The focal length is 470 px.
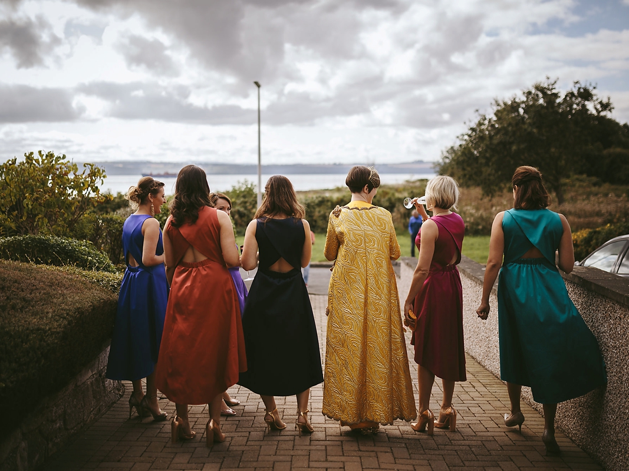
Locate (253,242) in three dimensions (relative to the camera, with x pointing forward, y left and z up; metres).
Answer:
(3.78, 0.49, -0.06)

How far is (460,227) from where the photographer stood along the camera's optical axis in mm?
4098

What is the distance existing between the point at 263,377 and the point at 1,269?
2628 millimetres

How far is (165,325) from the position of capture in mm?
3804

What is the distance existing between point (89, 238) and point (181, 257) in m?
6.14

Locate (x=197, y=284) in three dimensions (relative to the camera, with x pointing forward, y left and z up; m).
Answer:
(3.69, 0.93, -0.39)

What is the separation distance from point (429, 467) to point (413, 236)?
1507 centimetres

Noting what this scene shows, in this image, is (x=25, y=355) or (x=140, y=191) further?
(x=140, y=191)

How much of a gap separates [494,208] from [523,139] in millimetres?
6922

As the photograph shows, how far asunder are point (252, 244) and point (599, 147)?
1581 inches

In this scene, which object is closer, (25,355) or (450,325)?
(25,355)

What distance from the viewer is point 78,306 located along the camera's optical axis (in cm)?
381

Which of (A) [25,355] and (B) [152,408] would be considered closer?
(A) [25,355]

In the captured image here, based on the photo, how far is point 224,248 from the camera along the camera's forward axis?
12.2 feet

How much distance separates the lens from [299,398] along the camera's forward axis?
157 inches

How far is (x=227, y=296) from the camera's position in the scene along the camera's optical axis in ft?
12.3

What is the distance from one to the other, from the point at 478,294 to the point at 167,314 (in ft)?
13.4

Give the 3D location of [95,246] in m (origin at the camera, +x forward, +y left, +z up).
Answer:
(8.16, 3.87, -0.19)

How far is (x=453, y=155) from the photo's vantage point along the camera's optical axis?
2715 centimetres

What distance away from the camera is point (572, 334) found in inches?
142

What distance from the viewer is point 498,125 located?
74.5 ft
